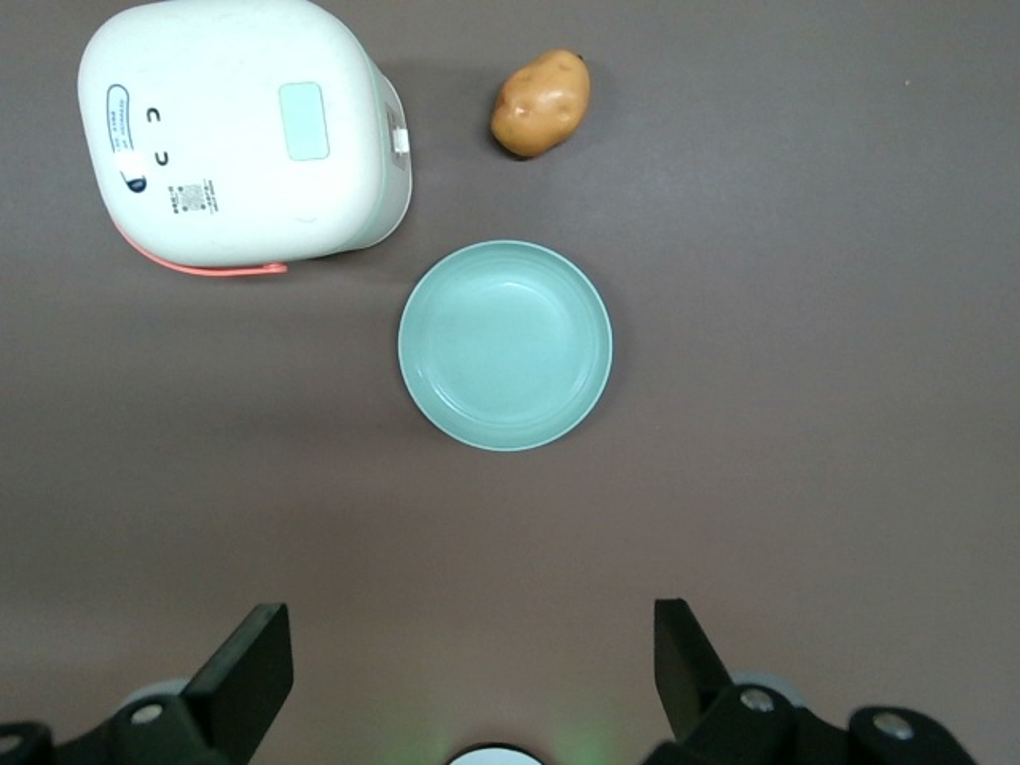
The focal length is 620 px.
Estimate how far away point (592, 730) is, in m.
0.677
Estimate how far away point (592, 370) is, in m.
0.578
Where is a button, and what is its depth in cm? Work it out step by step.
Position in the image: (303, 121)
Edge pixels: (299, 83), (309, 159)
Apparent span = sqrt((309 - 299)**2 + (159 - 83)**2) = 77 px
Actual span ~ 4.4 cm
Distance from the camera = focal length * actual span / apparent span = 620 * 4.4 / 77 = 35.4 cm
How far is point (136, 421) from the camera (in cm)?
61.3
